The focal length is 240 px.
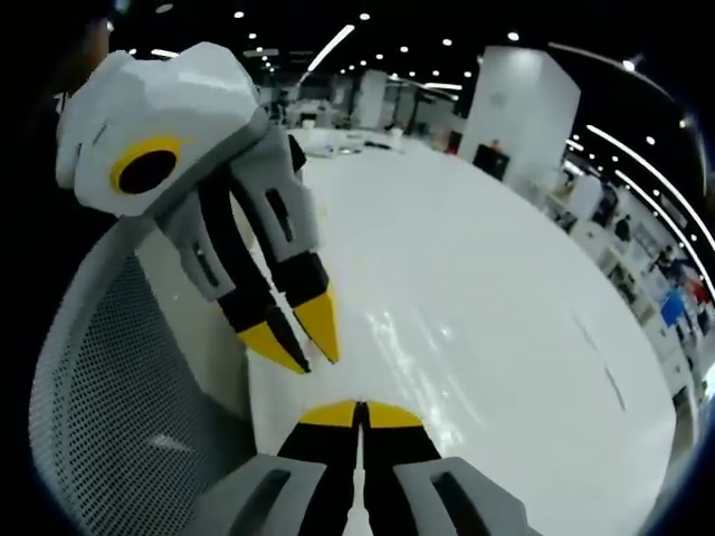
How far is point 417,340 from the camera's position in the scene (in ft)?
0.858

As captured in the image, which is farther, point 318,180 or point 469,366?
point 318,180

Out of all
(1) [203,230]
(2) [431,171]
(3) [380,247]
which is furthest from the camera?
(2) [431,171]

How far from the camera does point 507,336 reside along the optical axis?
28.2cm

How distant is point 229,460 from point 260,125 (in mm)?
229

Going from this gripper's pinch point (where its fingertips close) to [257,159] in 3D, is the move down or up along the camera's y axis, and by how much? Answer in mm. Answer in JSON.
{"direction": "up", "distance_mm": 112}

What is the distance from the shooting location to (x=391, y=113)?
395.5 centimetres

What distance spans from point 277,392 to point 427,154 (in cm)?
129.3

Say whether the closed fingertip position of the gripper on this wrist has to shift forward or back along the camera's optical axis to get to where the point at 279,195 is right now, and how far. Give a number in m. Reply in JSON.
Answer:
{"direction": "back", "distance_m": 0.026}

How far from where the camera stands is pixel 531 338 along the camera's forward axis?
0.931 ft

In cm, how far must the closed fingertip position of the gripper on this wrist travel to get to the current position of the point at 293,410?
10.8

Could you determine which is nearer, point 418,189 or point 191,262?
point 191,262

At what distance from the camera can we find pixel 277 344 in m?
0.130

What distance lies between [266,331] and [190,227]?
72 millimetres

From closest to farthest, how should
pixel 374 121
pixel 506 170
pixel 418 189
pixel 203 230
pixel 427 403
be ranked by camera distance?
pixel 203 230 < pixel 427 403 < pixel 418 189 < pixel 506 170 < pixel 374 121

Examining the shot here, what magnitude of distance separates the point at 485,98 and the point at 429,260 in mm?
2827

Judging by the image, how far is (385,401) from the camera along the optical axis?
0.666 feet

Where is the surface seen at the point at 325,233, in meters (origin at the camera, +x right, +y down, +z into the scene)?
(-0.056, -0.079, 0.384)

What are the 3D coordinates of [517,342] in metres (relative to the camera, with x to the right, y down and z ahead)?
(0.229, 0.088, 0.277)

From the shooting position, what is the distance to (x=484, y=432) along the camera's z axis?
0.183m

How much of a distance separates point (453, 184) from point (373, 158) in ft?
1.055

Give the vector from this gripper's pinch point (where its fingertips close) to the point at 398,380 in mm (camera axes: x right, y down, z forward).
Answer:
(28, 45, 94)

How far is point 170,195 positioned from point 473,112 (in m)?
3.111

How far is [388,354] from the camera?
24.2 cm

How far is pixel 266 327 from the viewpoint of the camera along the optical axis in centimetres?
12.5

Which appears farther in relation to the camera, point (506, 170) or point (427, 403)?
point (506, 170)

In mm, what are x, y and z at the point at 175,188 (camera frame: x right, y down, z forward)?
(-83, -42, 77)
